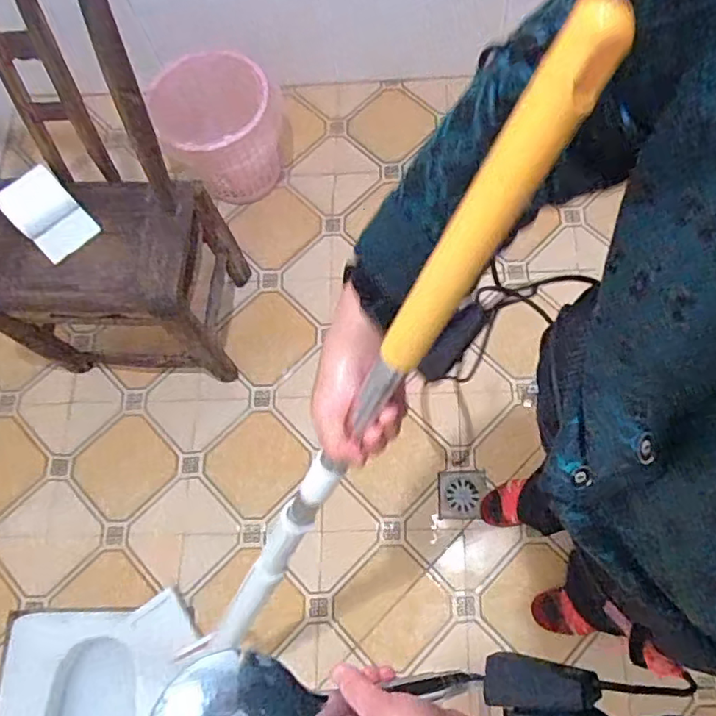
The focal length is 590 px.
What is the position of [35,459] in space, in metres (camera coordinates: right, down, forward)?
(-0.708, 0.229, 1.387)

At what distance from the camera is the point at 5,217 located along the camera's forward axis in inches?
45.35

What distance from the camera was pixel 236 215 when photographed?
1559 mm

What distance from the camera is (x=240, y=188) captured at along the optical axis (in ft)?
5.017

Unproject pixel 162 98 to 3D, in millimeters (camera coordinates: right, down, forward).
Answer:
(-467, -632, 1518)

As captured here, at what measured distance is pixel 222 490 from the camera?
130.7 cm

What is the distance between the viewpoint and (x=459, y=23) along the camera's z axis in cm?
153.1

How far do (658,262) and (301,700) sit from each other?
1.275 ft

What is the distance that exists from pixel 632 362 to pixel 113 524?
1.274 metres

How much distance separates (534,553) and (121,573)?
0.855 m

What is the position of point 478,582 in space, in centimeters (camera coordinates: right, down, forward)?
(24.7, 45.5, 115.3)

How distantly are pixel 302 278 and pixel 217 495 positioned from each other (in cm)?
54.7

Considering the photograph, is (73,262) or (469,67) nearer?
(73,262)

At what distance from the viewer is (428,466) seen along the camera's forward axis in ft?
4.079

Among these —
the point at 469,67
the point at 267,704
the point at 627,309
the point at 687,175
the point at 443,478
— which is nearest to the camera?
the point at 687,175

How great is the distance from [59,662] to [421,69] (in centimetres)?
167.8

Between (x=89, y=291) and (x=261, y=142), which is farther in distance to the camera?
(x=261, y=142)

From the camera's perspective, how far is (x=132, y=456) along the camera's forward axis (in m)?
1.372

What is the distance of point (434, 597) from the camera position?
1.159 metres

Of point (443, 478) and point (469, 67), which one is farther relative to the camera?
point (469, 67)

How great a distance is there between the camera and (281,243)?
1.534 meters

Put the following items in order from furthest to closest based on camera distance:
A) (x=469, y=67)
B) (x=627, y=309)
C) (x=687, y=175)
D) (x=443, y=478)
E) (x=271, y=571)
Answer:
(x=469, y=67), (x=443, y=478), (x=271, y=571), (x=627, y=309), (x=687, y=175)

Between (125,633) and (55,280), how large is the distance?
0.709 meters
